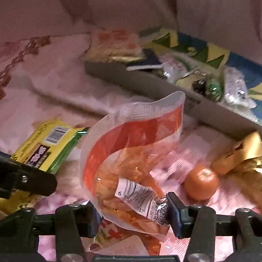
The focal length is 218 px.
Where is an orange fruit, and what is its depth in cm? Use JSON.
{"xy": [201, 183], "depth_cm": 20.3}
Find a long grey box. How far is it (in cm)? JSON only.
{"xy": [206, 107], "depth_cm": 24.9}
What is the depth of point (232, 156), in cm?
22.3
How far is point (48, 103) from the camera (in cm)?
27.3
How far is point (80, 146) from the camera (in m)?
0.23
